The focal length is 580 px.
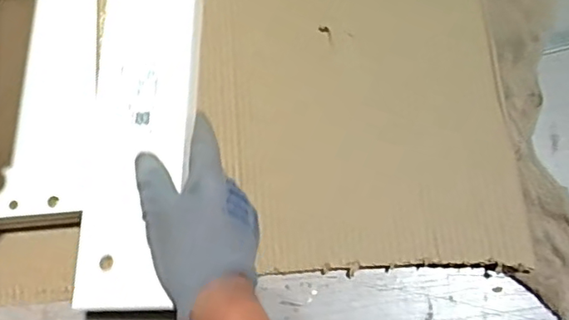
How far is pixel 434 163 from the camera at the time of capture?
51.3 cm

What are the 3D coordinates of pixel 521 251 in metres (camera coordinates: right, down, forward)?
(0.200, 0.077, 0.469)

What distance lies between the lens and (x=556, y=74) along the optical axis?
532mm

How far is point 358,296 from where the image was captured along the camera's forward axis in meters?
0.496

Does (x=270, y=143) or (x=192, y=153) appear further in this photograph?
(x=270, y=143)

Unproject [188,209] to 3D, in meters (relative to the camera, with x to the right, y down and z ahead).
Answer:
(-0.065, 0.034, 0.401)

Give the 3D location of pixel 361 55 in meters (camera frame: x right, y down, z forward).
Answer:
(0.075, -0.101, 0.558)

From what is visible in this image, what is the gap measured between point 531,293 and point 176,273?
299mm

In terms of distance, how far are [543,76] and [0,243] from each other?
0.519 metres

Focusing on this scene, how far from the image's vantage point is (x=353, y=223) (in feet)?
1.669

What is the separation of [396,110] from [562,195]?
0.171 metres

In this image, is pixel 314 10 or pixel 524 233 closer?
pixel 524 233

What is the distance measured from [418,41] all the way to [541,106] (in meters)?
0.132

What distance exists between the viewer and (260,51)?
0.558 metres

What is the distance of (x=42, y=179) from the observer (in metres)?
0.486

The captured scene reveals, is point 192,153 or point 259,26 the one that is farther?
point 259,26

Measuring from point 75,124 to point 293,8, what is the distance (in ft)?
0.749

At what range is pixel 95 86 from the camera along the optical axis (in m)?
0.488

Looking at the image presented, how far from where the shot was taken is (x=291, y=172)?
533mm

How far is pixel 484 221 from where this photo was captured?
48.1 centimetres

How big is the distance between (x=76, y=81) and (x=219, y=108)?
0.122 m
